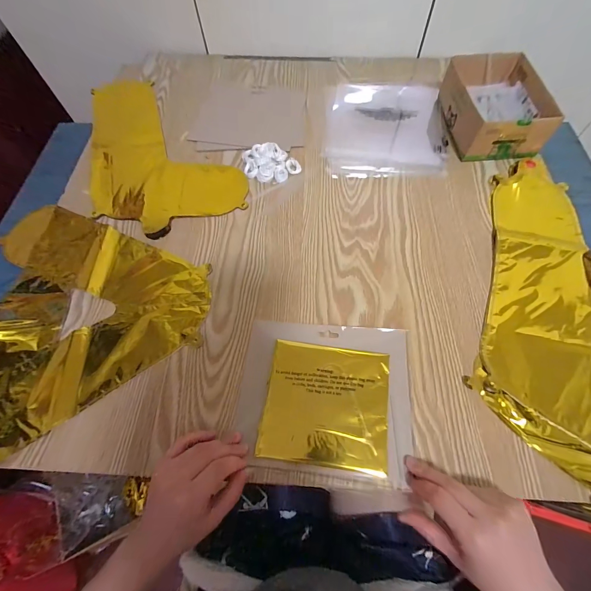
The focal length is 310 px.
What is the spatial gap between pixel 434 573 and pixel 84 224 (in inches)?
27.39

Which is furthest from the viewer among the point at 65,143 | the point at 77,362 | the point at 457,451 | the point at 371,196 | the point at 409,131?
the point at 65,143

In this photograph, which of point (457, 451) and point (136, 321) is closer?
point (457, 451)

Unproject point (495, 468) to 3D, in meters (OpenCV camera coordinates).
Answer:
(0.206, 0.177, 0.316)

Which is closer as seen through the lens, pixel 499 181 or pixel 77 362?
pixel 77 362

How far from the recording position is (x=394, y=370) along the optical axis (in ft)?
1.186

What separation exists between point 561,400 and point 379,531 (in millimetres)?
290

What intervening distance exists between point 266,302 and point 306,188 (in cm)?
21.3

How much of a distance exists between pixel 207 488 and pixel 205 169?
47.3cm

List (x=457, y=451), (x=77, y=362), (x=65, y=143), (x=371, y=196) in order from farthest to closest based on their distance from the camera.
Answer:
(x=65, y=143)
(x=371, y=196)
(x=77, y=362)
(x=457, y=451)

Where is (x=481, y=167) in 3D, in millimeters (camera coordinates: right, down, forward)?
(309, -212, 511)

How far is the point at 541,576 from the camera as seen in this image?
25.7 cm

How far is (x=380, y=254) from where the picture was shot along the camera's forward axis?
1.443 feet

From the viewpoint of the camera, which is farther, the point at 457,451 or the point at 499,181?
the point at 499,181

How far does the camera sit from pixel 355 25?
61.4 cm

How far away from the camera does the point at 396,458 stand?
0.321 m

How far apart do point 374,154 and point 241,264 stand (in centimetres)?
30.8

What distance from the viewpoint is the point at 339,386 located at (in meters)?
0.351

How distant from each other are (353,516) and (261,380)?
258 millimetres

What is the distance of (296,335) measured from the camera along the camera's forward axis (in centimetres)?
38.8

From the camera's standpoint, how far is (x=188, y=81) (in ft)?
2.126

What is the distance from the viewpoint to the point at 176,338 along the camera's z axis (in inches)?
15.36

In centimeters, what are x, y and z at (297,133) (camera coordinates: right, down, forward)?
(0.5, -29.8, 56.5)
